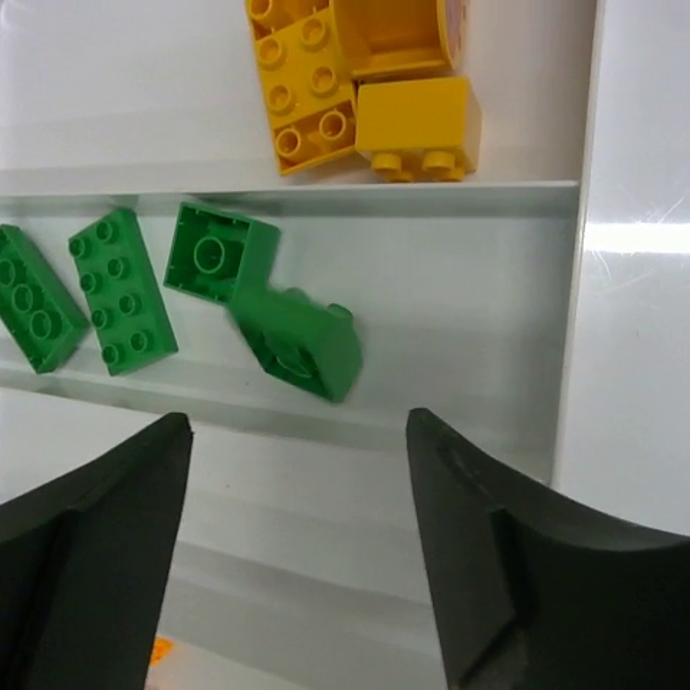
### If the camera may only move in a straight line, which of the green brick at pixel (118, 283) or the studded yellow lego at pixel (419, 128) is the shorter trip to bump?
The studded yellow lego.

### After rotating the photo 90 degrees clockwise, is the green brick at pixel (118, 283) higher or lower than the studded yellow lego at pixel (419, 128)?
Higher.

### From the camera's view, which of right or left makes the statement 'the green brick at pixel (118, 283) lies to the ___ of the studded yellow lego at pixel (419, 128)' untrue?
Right.

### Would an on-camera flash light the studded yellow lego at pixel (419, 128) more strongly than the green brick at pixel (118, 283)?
Yes.

